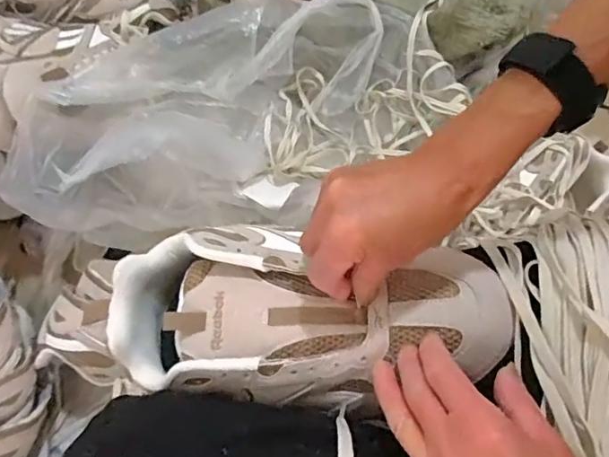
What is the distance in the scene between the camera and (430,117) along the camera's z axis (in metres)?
0.675

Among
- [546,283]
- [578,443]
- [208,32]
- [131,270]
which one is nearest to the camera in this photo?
[578,443]

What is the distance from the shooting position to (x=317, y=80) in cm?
74.1

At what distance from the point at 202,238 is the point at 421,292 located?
146 millimetres

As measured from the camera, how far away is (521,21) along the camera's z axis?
63.4cm

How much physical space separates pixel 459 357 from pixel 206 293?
0.529 feet

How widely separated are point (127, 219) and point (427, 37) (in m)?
0.435

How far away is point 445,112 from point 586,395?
432 millimetres

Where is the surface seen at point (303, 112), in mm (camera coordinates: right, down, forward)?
(0, -167, 740)

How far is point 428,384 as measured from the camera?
28.2cm

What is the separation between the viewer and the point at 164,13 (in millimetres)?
761

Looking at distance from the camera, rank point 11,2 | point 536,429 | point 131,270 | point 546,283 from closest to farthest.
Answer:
point 536,429
point 546,283
point 131,270
point 11,2

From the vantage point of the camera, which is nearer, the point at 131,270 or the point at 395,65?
the point at 131,270

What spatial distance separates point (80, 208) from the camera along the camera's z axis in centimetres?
61.1

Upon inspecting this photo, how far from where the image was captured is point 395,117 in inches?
27.29

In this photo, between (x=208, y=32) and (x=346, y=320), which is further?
(x=208, y=32)

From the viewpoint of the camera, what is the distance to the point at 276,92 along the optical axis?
0.736 meters

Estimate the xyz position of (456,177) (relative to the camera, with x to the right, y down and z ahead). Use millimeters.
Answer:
(81, -27, 271)

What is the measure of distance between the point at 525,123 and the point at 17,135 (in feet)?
1.779

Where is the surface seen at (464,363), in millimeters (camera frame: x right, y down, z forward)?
(100, 83, 323)

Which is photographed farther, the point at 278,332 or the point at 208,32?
the point at 208,32

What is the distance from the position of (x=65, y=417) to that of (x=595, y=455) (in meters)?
0.615

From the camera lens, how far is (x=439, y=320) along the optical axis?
31.7 cm
